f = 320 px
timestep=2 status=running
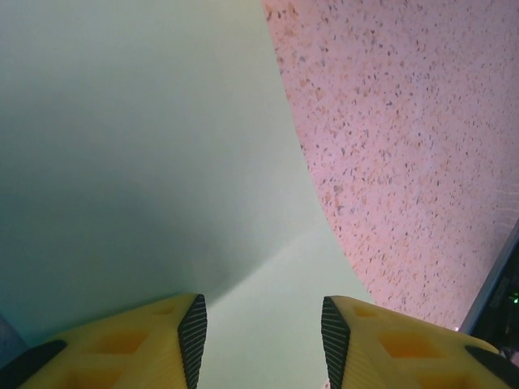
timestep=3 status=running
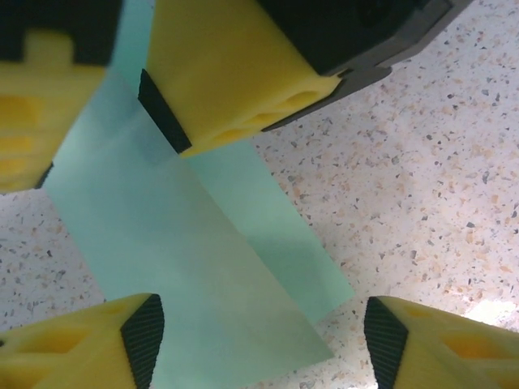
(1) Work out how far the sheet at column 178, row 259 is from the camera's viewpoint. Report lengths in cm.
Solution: 14.2
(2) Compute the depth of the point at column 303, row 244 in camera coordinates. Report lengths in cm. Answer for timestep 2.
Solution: 12.4
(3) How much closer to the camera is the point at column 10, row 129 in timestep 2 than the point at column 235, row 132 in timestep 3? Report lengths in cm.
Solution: 2.5
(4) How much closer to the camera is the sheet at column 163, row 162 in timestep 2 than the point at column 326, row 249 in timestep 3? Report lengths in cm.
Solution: 5.2
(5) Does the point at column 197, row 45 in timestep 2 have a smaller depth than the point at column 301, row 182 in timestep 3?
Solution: yes
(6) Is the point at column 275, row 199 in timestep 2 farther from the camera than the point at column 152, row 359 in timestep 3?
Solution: yes
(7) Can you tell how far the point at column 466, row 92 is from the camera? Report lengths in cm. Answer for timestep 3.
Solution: 13.8
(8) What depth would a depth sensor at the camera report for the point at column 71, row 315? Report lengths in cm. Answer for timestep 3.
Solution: 7.4
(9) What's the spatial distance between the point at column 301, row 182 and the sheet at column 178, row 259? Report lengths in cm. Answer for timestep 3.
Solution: 6.5
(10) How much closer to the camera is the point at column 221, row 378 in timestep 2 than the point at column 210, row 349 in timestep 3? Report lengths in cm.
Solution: 2.9
